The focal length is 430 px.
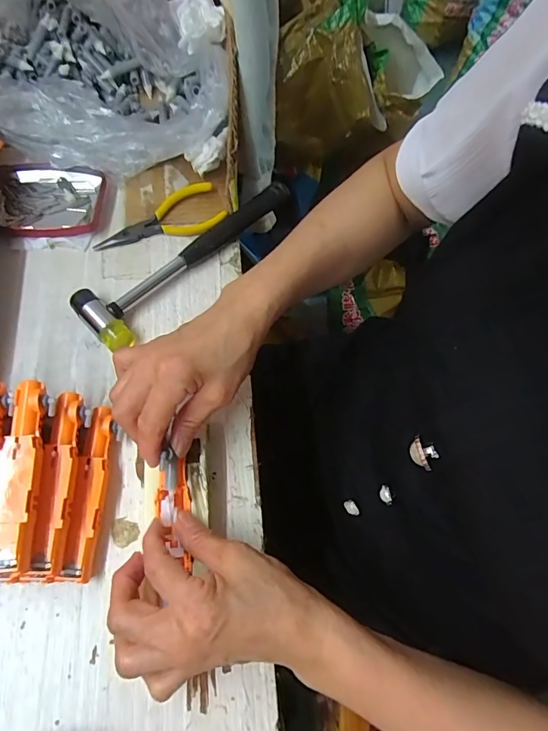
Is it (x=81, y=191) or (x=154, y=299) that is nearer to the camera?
(x=154, y=299)

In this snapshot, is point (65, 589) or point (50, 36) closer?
point (65, 589)

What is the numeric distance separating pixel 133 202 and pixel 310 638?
0.394m

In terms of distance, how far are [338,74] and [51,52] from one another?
19.54 inches

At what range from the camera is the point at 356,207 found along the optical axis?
33.2 cm

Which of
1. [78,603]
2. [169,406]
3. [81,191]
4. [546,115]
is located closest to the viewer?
[546,115]

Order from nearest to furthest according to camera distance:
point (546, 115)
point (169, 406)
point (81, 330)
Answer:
point (546, 115) < point (169, 406) < point (81, 330)

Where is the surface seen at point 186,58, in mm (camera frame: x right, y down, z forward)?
(-92, -316, 428)

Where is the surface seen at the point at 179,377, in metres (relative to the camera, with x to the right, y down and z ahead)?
(-0.058, 0.007, 0.250)

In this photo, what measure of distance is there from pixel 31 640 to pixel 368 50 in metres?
0.984

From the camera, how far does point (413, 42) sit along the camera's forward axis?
2.694 feet

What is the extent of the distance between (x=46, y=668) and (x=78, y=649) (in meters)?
0.021

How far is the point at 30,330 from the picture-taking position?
13.77 inches

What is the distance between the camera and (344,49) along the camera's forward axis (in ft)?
2.453

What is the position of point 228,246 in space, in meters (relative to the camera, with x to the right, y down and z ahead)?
(-0.045, -0.112, 0.399)

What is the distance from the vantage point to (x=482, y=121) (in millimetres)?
236

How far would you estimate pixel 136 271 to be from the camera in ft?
1.256

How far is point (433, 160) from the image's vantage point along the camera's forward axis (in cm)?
28.5

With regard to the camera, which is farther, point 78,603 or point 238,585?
point 78,603

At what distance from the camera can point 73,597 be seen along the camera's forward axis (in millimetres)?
283

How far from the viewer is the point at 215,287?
38.9 centimetres

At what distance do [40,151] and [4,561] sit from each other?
37.7cm

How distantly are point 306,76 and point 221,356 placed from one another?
758 millimetres
